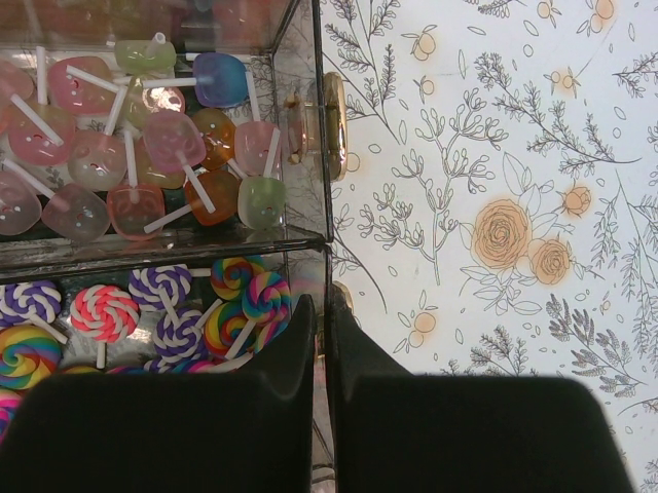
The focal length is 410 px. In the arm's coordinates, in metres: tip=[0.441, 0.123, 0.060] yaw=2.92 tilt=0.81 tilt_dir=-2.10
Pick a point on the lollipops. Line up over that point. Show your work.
Lollipops: pixel (134, 144)
Where the gripper would land: (297, 281)
Gap right in the picture ≈ -0.064 m
Gap up in the picture ≈ 0.058 m
Picture right, in the arm's axes = (cos(yaw), sin(yaw)) = (cos(2.92), sin(2.92)) = (-0.976, 0.220)
Picture up, in the arm's axes = (-sin(yaw), cos(yaw)) = (-0.220, -0.976)
Move = gap right × picture right + gap up × picture up = -0.064 × (-0.976, 0.220) + 0.058 × (-0.220, -0.976) = (0.050, -0.071) m
Target = tip + move = (0.441, 0.123) + (0.050, -0.071) = (0.491, 0.052) m
Length of the move = √(0.050² + (-0.071)²) = 0.087 m
Lined up to begin with (within 0.02 m)? 0.087 ≥ 0.02, so no
